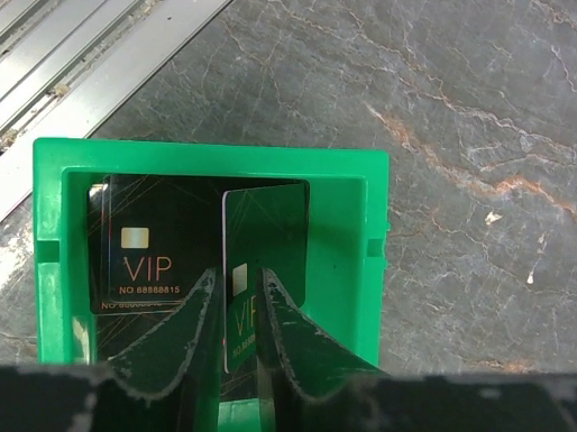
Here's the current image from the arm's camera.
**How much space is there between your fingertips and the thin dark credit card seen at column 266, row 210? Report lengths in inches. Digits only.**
2.1

